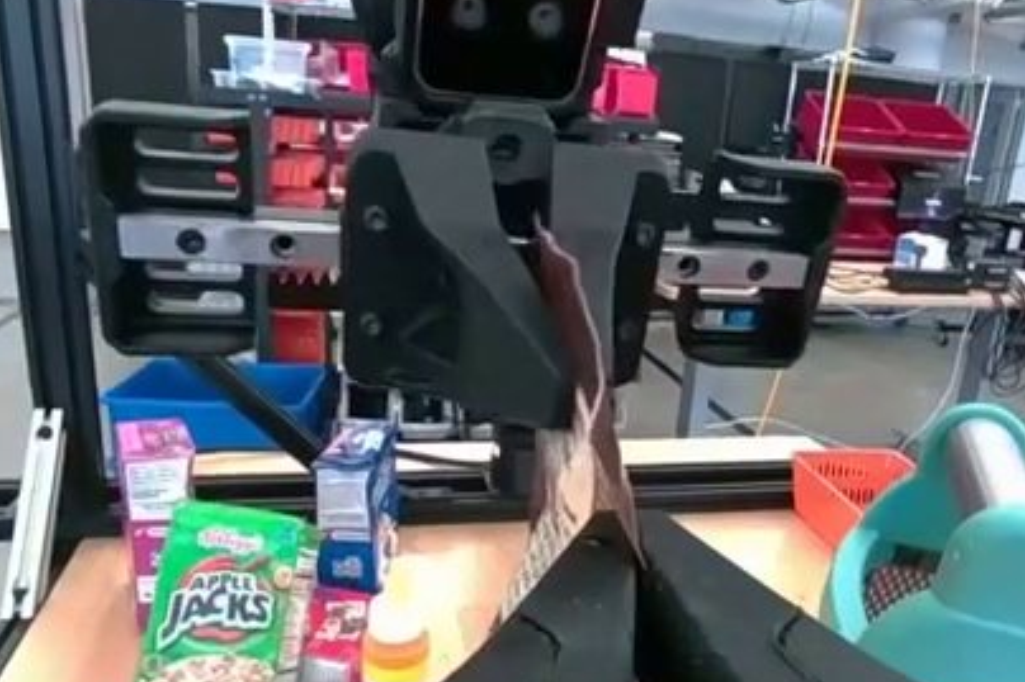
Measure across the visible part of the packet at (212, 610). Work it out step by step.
Actual size ≈ 7.2 cm
Opposite edges: (154, 599), (286, 626)
Size in pixels = sqrt((286 - 154)^2 + (626 - 599)^2) = 135 px
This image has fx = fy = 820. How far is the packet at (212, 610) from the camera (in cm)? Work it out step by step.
Distance = focal length * actual size / size in pixels = 820 * 7.2 / 135 = 43.7 cm
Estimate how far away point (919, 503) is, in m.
0.303
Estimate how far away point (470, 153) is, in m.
0.175
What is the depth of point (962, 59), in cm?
505.3
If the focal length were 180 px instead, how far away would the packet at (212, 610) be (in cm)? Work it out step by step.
Distance = focal length * actual size / size in pixels = 180 * 7.2 / 135 = 9.6 cm
